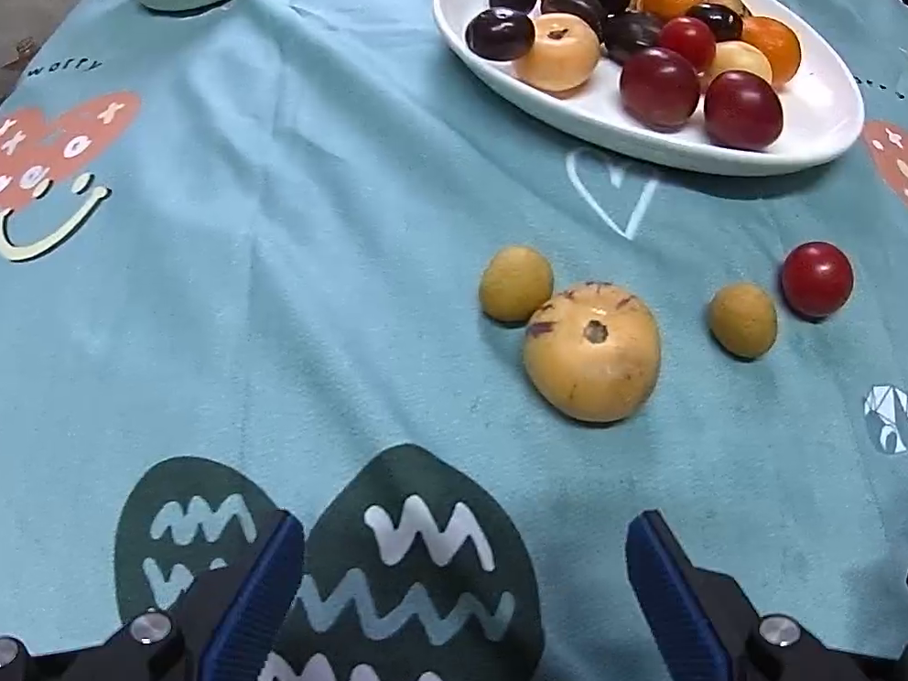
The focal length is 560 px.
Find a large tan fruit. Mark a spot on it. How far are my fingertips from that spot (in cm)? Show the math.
Where the fingertips would meet: at (461, 516), depth ≈ 13.1 cm
Large tan fruit: at (591, 362), depth ≈ 16.5 cm
Ahead = object depth − fingertip depth = 16.5 − 13.1 = 3.4 cm
Right of the fingertips ≈ 3.9 cm
Down from the fingertips ≈ -3.7 cm
Straight-line distance = √(ahead² + right² + down²) = √(3.4² + 3.9² + (-3.7)²) = 6.4 cm
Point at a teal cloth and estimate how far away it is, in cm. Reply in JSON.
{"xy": [279, 266], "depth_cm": 20.8}
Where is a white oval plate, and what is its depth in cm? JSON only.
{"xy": [819, 133], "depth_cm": 24.3}
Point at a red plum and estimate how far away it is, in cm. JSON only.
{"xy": [817, 278], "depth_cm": 19.0}
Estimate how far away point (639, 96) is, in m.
0.23
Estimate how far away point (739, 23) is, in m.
0.24
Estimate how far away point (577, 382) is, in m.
0.17
